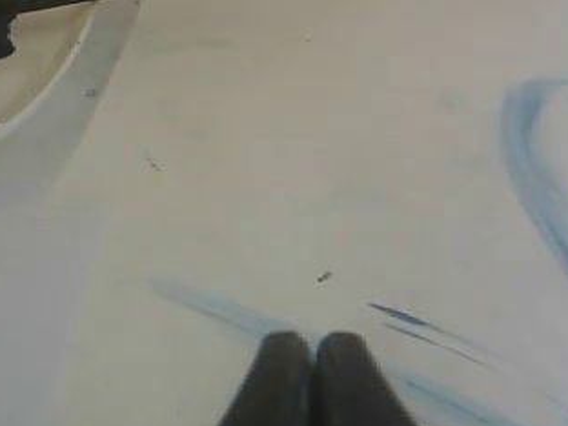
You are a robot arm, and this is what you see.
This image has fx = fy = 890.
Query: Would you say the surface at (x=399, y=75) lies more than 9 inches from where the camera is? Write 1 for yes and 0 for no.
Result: 1
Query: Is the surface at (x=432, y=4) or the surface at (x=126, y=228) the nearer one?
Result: surface at (x=126, y=228)
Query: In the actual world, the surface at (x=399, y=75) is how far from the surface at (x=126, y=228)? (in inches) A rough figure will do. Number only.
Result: 7
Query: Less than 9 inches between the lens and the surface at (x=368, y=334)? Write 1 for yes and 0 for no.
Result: 0
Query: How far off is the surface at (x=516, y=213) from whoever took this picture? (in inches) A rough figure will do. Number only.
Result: 15
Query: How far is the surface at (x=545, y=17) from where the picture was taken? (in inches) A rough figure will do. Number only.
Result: 21
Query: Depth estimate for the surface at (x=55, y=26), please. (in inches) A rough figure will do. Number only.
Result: 19
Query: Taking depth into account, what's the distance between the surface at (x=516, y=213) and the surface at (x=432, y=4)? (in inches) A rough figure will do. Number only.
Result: 8
